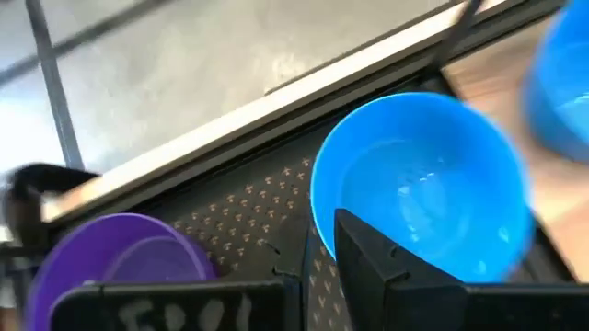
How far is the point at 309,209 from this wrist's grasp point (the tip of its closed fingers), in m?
0.111

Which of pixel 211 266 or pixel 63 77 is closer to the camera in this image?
pixel 211 266

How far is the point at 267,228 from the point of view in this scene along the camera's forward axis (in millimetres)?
223

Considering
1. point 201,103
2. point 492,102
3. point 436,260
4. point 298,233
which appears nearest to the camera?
point 298,233

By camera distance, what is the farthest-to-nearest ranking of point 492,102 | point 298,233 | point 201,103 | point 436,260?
point 201,103, point 492,102, point 436,260, point 298,233

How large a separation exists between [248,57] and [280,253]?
4.012ft

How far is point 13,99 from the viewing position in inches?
51.66

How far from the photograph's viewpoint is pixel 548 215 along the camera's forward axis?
0.201m

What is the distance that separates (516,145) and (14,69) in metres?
1.890

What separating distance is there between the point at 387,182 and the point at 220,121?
13.6cm

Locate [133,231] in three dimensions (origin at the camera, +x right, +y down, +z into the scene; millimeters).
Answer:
(-118, 46, 214)

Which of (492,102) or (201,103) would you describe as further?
(201,103)

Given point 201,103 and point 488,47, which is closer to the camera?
point 488,47

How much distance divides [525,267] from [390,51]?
175 mm

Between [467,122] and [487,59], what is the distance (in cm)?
8.5

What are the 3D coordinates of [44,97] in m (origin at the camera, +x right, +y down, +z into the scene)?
(-1.105, -0.308, 1.290)

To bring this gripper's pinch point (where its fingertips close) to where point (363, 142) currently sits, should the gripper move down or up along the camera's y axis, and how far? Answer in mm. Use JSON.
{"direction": "up", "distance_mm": 37}

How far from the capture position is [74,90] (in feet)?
4.184

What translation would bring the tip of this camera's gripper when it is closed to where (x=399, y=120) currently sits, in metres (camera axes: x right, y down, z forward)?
(0.057, -0.050, 0.084)

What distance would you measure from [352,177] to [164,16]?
1.407 metres

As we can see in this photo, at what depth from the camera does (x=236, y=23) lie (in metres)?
1.225

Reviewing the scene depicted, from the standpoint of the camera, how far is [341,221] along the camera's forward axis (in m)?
0.093

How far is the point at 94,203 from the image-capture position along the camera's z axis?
22.8 cm

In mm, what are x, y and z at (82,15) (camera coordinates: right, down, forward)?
(-985, -702, 1351)

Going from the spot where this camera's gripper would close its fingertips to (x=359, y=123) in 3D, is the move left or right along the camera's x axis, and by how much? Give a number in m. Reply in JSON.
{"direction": "right", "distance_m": 0.029}

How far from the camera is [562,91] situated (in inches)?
8.38

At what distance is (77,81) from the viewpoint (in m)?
1.283
